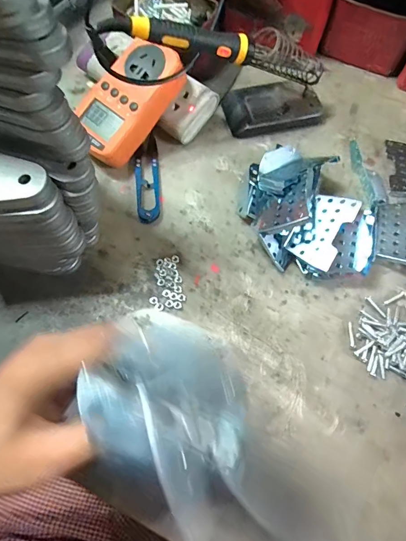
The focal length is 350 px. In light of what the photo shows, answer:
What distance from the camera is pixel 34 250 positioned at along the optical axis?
0.283m

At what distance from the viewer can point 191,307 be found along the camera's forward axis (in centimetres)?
31.7

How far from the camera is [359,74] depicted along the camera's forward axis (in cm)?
44.5

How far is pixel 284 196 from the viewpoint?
1.063 feet

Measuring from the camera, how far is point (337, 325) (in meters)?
0.313

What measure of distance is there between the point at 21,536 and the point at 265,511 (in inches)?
11.18

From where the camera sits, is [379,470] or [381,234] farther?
[381,234]

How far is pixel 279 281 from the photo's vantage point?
0.329 metres

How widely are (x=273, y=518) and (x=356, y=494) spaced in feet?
0.212

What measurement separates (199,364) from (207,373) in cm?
1.0

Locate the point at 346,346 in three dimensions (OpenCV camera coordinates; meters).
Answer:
(0.124, 0.066, 0.306)

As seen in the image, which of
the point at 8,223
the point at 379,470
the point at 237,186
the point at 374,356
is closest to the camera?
the point at 8,223

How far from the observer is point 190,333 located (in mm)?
308

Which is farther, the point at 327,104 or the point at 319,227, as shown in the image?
the point at 327,104

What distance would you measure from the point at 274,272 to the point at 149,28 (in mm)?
236

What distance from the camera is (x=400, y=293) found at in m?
0.325

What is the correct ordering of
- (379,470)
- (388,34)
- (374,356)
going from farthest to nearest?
(388,34) → (374,356) → (379,470)

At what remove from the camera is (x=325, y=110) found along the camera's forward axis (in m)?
0.413

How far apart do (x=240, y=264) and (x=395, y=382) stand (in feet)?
0.538

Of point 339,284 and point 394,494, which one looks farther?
point 339,284

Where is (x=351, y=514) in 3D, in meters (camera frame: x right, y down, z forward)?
(0.107, 0.177, 0.258)

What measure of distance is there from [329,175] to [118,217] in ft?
0.752

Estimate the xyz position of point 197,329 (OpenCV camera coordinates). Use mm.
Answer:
(-5, 51, 310)
